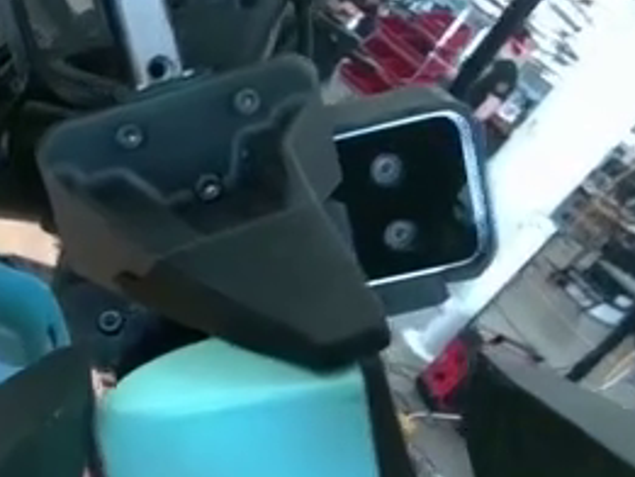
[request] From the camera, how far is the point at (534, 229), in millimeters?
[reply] 4946 mm
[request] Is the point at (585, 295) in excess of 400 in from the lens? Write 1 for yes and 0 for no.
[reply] 0
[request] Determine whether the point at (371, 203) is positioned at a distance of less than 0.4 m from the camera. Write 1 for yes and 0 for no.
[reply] 1
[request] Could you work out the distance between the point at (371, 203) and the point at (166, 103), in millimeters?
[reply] 77 mm
